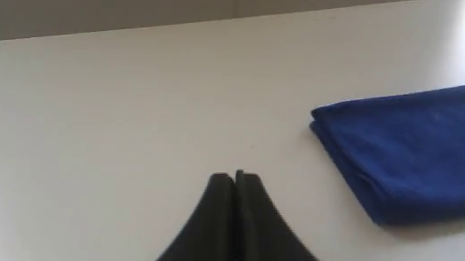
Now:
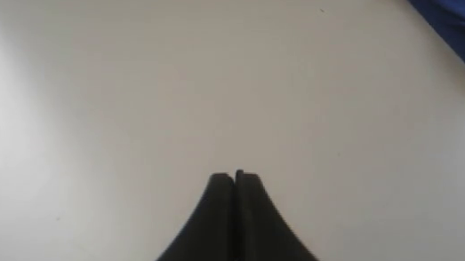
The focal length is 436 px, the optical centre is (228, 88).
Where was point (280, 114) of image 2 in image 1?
hidden
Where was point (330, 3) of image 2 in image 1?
[259, 142]
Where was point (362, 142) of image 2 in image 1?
out of view
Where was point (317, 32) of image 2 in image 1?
[247, 169]
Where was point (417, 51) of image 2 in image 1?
[329, 196]
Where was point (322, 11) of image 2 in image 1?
[252, 148]
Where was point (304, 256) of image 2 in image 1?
on the gripper
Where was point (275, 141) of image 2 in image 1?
out of view
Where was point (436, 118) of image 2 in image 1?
out of view
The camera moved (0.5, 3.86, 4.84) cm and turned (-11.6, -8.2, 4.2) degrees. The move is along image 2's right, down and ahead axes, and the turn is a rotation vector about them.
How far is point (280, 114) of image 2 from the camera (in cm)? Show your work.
Same point in image 1: hidden, so can't triangulate
Depth by eye ≈ 31.9 cm
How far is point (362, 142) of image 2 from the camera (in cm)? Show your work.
Same point in image 1: out of view, so can't triangulate
Depth by eye ≈ 28.8 cm
